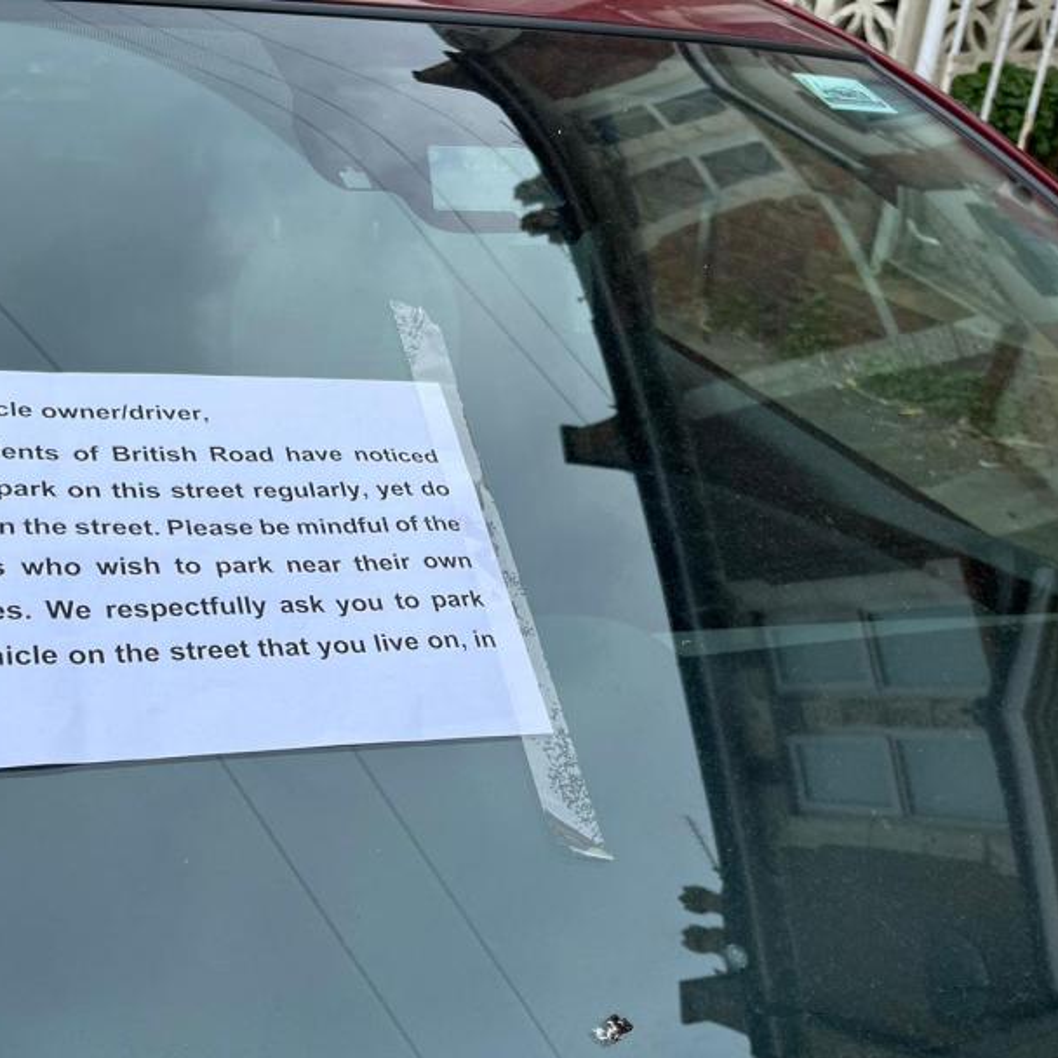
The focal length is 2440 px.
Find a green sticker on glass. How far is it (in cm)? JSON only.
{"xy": [844, 94], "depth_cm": 148.5}
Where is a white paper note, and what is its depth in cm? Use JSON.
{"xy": [157, 573], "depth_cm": 106.8}
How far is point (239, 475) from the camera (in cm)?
111.8
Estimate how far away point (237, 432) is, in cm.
114.5
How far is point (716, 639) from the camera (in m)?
1.17
